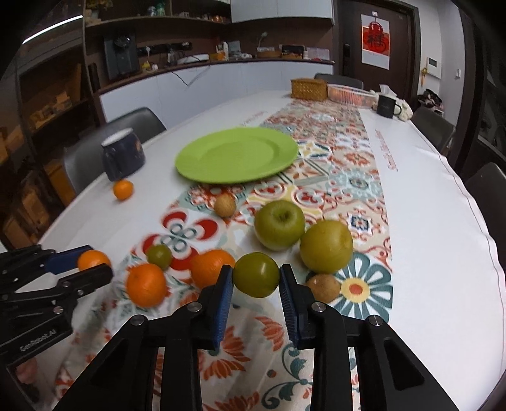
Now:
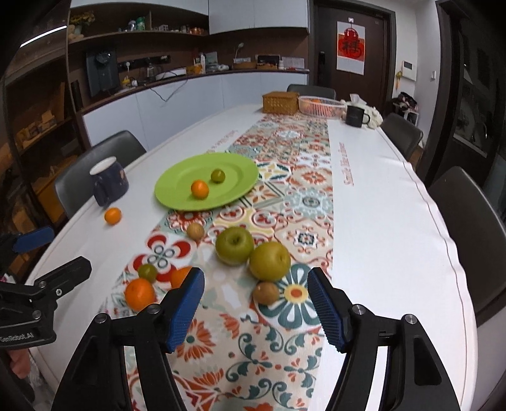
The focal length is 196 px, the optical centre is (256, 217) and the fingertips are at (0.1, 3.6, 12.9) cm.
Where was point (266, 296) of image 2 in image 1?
[326, 293]
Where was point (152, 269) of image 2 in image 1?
[165, 253]
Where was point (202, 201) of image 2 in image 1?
[233, 174]
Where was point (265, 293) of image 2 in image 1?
[324, 288]
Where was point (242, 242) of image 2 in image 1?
[292, 218]
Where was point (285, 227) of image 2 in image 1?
[334, 208]
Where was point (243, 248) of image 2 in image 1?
[294, 226]
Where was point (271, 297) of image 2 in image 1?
[331, 293]
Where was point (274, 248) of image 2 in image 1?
[337, 227]
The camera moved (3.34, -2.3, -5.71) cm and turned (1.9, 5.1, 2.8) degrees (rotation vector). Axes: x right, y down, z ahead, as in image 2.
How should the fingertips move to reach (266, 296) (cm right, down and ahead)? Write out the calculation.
Same point in image 1: (326, 293)
Lens distortion: too large to triangulate
Estimated depth ≈ 19.7 cm
Right of the camera ≈ 1.1 cm
Down from the camera ≈ 8.5 cm
Offset = (right, down, depth) − fingertips = (1.1, 8.5, 19.7) − (0.1, 3.6, 12.9) = (1.0, 4.9, 6.8) cm
Would closing now pinch that exact spot? no
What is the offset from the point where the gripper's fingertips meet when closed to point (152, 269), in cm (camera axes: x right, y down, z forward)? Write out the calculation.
Same point in image 1: (165, 253)
Lens distortion: too large to triangulate
Estimated depth ≈ 22.3 cm
Right of the camera ≈ -13.6 cm
Down from the camera ≈ 6.8 cm
Offset = (right, down, depth) − fingertips = (-13.6, 6.8, 22.3) − (0.1, 3.6, 12.9) = (-13.7, 3.2, 9.4) cm
Would closing now pinch that exact spot? no
